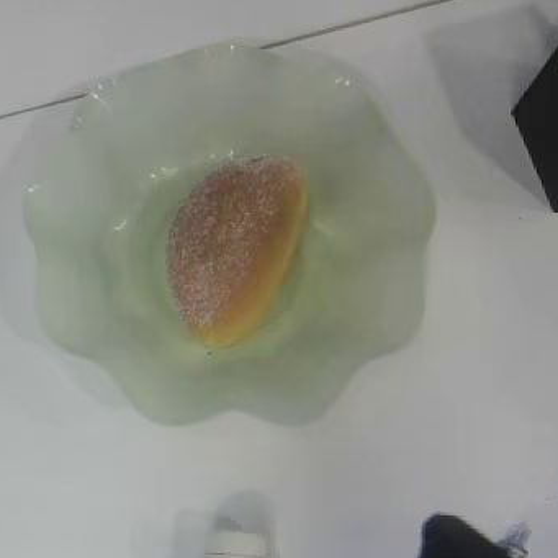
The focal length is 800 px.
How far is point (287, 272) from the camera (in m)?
0.448
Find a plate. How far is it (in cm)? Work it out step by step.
Position in the image: (377, 308)
Edge pixels: (28, 234), (431, 234)
Apparent size = 431 - 28 = 403 px
True size: about 21.5 cm
Distance = focal length * true size / apparent size = 800 * 21.5 / 403 = 42.7 cm
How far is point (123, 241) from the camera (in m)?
0.479
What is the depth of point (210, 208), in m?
0.424
